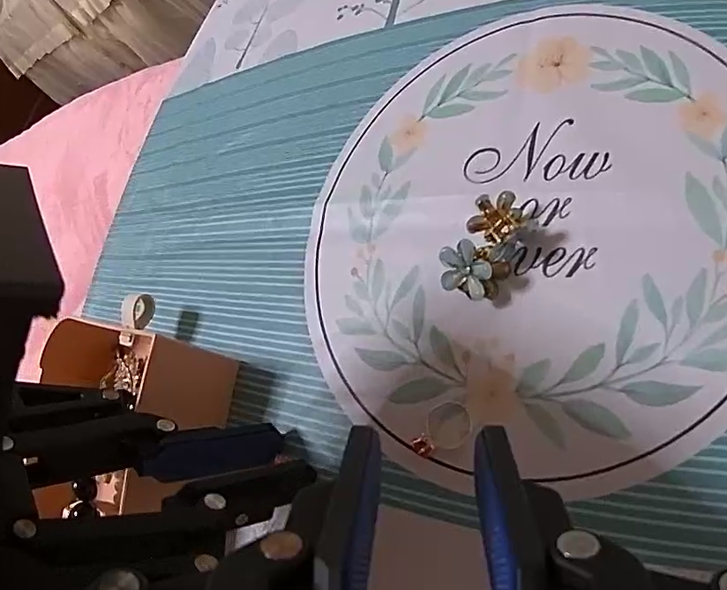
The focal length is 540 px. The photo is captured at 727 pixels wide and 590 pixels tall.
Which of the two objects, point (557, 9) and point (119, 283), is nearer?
point (557, 9)

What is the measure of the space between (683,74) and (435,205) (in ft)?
0.371

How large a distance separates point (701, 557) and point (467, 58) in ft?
0.728

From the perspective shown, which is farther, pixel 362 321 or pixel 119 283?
pixel 119 283

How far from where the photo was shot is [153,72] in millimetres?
775

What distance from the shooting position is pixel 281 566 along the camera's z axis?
75 mm

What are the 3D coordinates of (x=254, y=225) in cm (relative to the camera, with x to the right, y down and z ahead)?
(-5.7, -3.6, 27.5)

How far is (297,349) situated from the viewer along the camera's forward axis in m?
0.230

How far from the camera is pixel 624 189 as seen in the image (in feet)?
0.553

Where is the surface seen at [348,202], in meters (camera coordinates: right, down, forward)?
(-0.007, -0.041, 0.240)

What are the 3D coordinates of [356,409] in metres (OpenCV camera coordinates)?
(-0.003, 0.044, 0.203)

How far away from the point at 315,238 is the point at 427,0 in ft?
0.479

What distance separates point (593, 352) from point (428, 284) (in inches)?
2.69

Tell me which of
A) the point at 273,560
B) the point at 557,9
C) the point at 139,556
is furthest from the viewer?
the point at 557,9

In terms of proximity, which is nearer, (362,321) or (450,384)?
(450,384)

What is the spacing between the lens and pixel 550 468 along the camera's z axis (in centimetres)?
15.4

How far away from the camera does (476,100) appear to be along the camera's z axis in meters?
0.218

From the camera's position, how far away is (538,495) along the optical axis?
9.3 centimetres

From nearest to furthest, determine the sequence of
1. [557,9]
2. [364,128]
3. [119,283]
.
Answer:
[557,9] < [364,128] < [119,283]

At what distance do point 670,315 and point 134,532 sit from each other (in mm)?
171

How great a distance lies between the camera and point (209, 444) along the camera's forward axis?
0.188 meters

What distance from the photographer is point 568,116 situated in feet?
0.622

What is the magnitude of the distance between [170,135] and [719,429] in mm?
381
